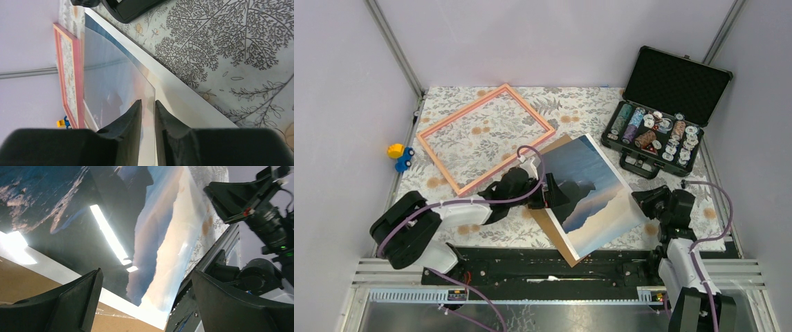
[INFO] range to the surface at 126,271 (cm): 21.7
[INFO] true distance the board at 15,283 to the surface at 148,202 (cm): 18.6
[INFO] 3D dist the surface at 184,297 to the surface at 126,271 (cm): 18.5
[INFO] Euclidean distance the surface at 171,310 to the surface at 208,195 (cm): 24.6
